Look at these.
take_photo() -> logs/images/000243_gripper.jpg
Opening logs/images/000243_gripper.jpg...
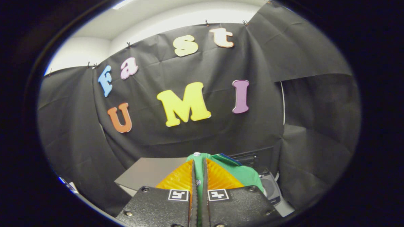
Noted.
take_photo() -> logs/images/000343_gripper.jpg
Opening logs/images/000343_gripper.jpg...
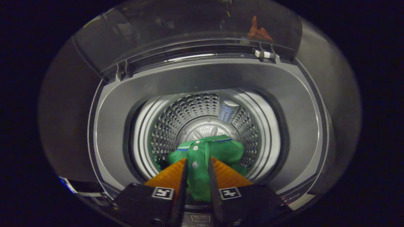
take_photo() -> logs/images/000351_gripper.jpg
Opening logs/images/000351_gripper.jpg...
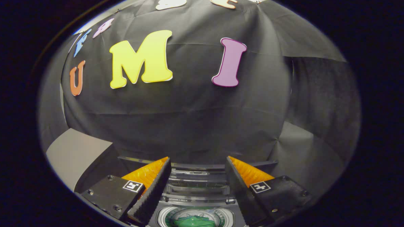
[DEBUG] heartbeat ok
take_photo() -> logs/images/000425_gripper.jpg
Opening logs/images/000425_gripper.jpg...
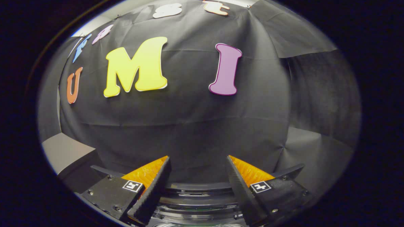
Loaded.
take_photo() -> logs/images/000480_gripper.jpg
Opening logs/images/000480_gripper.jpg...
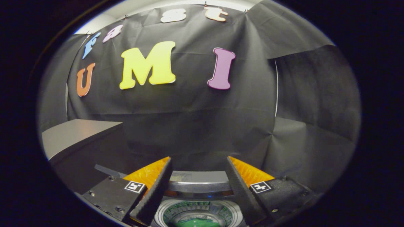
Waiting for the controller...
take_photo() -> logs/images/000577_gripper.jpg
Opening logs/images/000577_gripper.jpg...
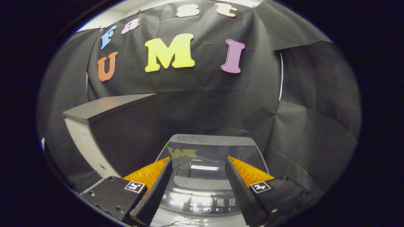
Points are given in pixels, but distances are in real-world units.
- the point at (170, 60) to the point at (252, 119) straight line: 0.738 metres
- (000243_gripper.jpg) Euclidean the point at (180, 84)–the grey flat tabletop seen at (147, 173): 0.676 metres
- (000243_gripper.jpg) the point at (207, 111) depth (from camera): 0.773 metres
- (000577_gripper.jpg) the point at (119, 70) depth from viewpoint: 0.639 metres
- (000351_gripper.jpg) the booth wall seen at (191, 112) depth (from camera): 0.517 metres
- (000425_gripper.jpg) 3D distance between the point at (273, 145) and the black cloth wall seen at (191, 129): 0.437 metres
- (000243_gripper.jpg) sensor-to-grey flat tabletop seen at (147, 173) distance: 0.426 metres
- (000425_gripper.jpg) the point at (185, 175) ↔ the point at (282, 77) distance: 0.811 metres
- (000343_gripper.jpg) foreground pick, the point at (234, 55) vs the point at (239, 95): the point at (234, 55)
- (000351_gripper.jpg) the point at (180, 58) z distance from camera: 0.407 metres
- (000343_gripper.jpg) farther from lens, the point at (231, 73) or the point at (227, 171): the point at (231, 73)
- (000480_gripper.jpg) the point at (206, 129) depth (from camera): 0.628 metres
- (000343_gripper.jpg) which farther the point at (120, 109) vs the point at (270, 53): the point at (120, 109)
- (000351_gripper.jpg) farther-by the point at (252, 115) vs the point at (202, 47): 0.125 metres
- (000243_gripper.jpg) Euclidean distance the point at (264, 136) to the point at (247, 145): 0.172 metres
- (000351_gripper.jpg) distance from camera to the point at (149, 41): 0.345 metres
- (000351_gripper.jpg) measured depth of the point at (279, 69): 0.411 metres
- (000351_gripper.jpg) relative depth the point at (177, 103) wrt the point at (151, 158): -0.142 metres
